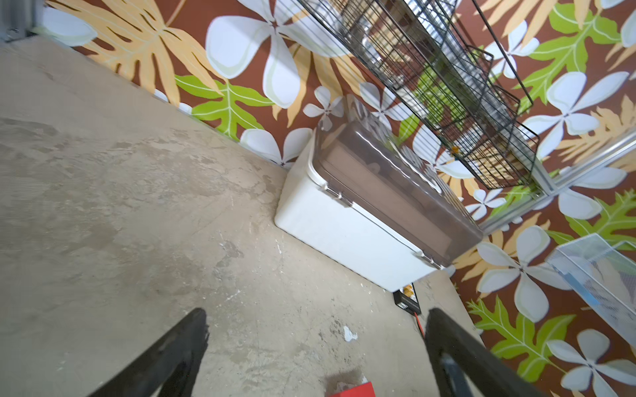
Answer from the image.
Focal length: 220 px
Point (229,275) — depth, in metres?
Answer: 0.296
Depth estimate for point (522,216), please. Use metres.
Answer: 0.745
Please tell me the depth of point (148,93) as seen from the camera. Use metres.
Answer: 0.415
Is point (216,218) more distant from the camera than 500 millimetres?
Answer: No
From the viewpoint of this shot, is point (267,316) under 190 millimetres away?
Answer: No
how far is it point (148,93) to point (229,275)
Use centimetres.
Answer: 36.0
